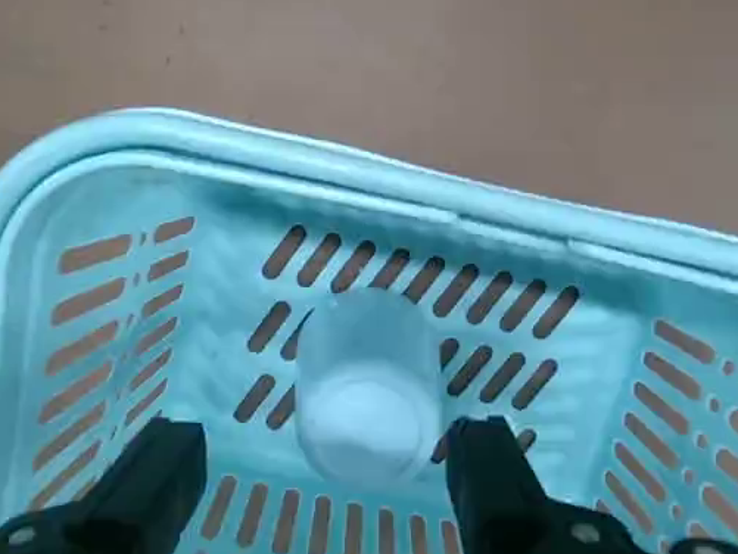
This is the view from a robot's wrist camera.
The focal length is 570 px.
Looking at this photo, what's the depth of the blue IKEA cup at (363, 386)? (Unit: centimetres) Around 21.9 centimeters.
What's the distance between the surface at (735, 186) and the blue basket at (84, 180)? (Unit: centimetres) Around 30.0 centimeters.
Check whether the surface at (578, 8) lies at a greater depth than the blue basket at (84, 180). Yes.
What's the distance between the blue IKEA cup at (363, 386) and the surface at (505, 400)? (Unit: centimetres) Around 12.5 centimeters.
